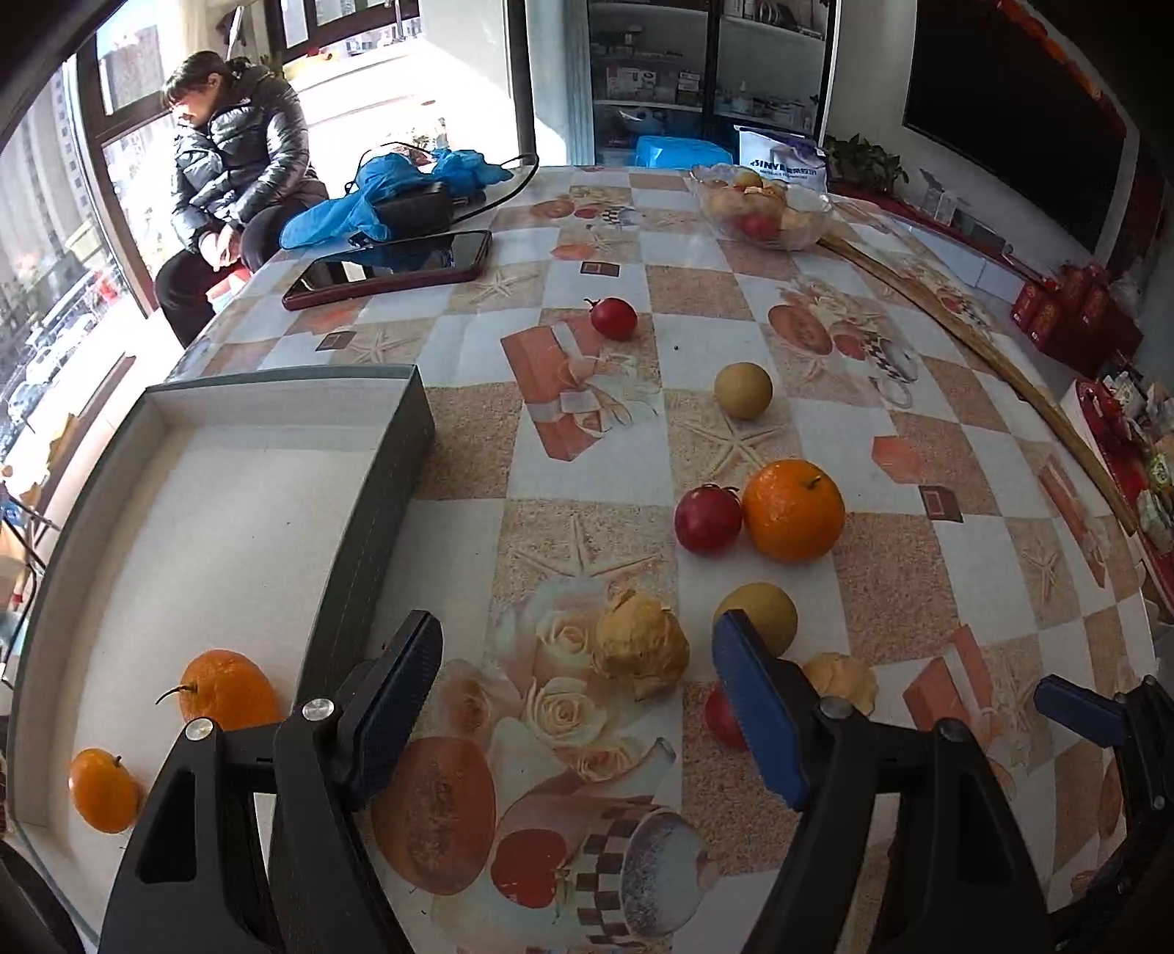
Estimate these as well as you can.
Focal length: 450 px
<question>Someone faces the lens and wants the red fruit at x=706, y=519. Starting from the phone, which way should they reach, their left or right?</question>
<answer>left</answer>
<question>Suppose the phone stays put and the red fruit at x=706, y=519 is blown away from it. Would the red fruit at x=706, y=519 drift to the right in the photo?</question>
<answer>yes</answer>
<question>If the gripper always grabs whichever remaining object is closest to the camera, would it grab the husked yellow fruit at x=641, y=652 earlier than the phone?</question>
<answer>yes</answer>
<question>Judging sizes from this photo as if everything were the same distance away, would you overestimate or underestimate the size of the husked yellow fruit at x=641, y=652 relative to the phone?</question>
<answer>overestimate</answer>
